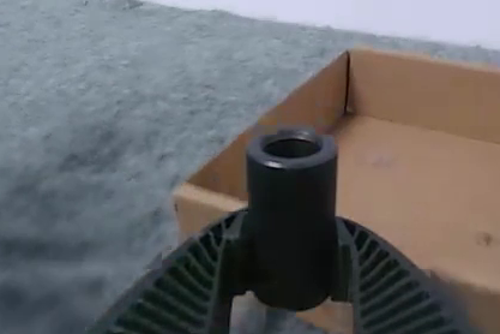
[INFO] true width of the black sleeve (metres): 0.020
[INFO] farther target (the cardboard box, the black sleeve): cardboard box
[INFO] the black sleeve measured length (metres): 0.041
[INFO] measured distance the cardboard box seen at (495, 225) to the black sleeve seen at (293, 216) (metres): 0.167
